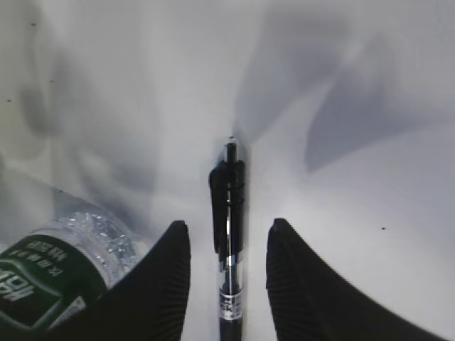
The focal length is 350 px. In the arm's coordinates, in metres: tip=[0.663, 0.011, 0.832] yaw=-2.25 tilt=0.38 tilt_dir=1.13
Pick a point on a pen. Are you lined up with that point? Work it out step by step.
Pen: pixel (228, 188)
Going straight down, the gripper lands at: (253, 177)
Error right in the picture ≈ -0.009 m
Error up in the picture ≈ -0.002 m
Picture right, in the arm's axes = (cos(yaw), sin(yaw)) = (cos(-2.25), sin(-2.25)) = (-0.628, -0.778)
Picture up, in the arm's axes = (-sin(yaw), cos(yaw)) = (0.778, -0.628)
Move = error right · picture right + error up · picture up = -0.009 · (-0.628, -0.778) + (-0.002) · (0.778, -0.628) = (0.004, 0.008) m
Target = tip + move = (0.663, 0.011) + (0.004, 0.008) = (0.667, 0.019) m
Length of the move = √(0.004² + 0.008²) = 0.009 m
Lined up (within 0.02 m)? 0.009 < 0.02, so yes
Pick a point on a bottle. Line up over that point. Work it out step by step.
Bottle: pixel (50, 277)
Going straight down, the gripper lands at: (253, 177)
Error right in the picture ≈ -0.073 m
Error up in the picture ≈ -0.035 m
Picture right, in the arm's axes = (cos(yaw), sin(yaw)) = (cos(-2.25), sin(-2.25)) = (-0.628, -0.778)
Picture up, in the arm's axes = (-sin(yaw), cos(yaw)) = (0.778, -0.628)
Move = error right · picture right + error up · picture up = -0.073 · (-0.628, -0.778) + (-0.035) · (0.778, -0.628) = (0.019, 0.079) m
Target = tip + move = (0.663, 0.011) + (0.019, 0.079) = (0.682, 0.090) m
Length of the move = √(0.019² + 0.079²) = 0.081 m
Lined up before the move (within 0.02 m)? 0.081 ≥ 0.02, so no
